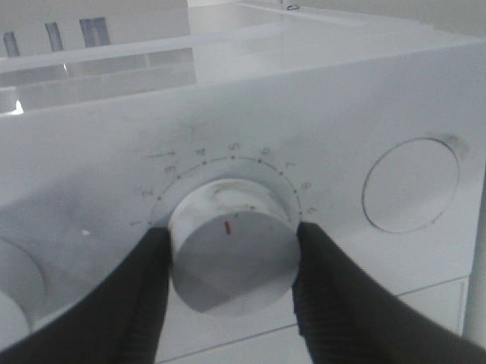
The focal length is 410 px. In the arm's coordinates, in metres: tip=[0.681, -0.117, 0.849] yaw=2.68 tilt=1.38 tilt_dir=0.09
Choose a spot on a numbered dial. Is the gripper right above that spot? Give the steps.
Numbered dial: pixel (236, 267)
Where the gripper would land: (226, 259)
Offset right in the picture: about 0.008 m
Offset up in the picture: about 0.012 m
Picture right, in the arm's axes = (cos(yaw), sin(yaw)) = (cos(2.68), sin(2.68)) = (-0.895, 0.445)
Picture up, in the arm's axes = (-sin(yaw), cos(yaw)) = (-0.445, -0.895)
Move = offset right * picture right + offset up * picture up = 0.008 * (-0.895, 0.445) + 0.012 * (-0.445, -0.895) = (-0.013, -0.007) m
Goal = tip + move = (0.681, -0.117) + (-0.013, -0.007) = (0.668, -0.124) m
Distance to move = sqrt((-0.013)^2 + (-0.007)^2) = 0.015 m
Lined up (within 0.02 m)? 0.015 < 0.02, so yes
